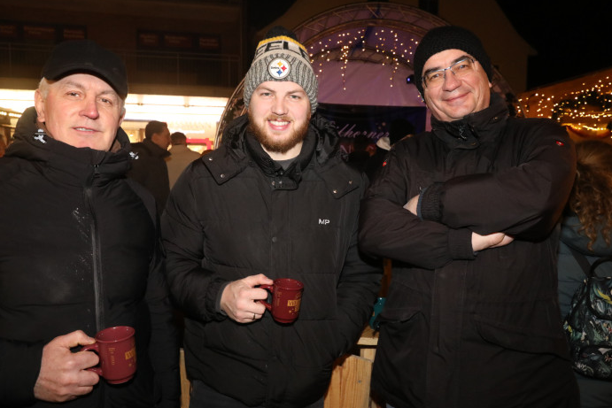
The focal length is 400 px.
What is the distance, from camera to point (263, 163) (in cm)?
213

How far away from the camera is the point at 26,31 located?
15.8 metres

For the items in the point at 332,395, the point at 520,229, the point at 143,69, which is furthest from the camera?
the point at 143,69

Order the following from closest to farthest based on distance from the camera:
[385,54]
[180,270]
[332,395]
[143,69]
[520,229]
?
[520,229] < [180,270] < [332,395] < [385,54] < [143,69]

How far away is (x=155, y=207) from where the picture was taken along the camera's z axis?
2.03 metres

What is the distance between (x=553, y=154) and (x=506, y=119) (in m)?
0.34

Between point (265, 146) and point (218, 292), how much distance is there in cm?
82

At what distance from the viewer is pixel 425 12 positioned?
6888 millimetres

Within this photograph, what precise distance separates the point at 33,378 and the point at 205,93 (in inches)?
517

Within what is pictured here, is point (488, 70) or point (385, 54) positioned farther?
point (385, 54)

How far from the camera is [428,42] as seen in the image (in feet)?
6.90

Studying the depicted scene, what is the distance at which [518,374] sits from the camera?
5.60 feet

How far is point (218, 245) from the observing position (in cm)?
209

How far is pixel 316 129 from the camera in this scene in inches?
93.4

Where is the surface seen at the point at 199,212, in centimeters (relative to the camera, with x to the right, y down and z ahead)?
(-57, 5, 213)

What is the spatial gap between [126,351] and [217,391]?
78 cm

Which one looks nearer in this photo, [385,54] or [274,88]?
[274,88]

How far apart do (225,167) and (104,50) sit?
2.58 feet

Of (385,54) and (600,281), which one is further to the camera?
(385,54)

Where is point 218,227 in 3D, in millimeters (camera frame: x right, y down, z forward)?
(-458, 125, 2086)

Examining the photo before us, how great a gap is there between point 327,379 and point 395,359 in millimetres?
447

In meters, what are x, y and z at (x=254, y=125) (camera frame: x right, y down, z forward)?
(-0.29, -0.45, 2.27)

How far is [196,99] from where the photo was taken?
13303 mm
